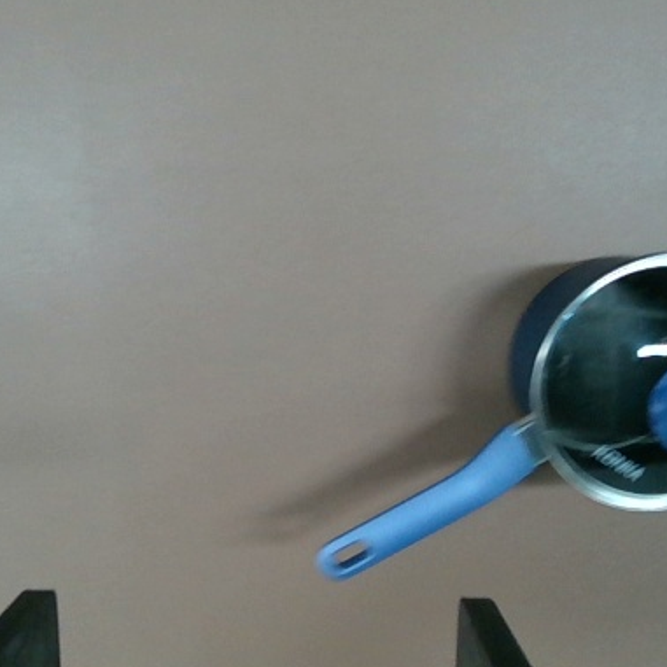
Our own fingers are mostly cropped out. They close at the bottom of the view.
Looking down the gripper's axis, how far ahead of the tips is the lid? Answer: approximately 26.9 cm
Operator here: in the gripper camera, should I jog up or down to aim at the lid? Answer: up
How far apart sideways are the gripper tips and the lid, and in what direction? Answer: right by 24.0 cm
